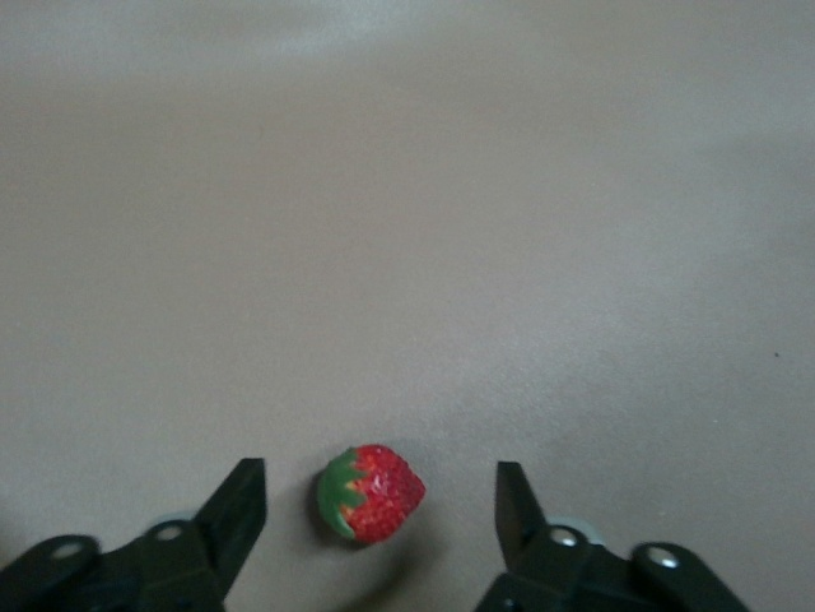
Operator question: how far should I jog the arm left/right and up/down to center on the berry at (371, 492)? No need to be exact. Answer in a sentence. You point straight at the berry at (371, 492) after moving 3 mm left and 3 mm up.
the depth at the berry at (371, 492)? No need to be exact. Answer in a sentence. The image puts the berry at (371, 492) at a depth of 162 mm.
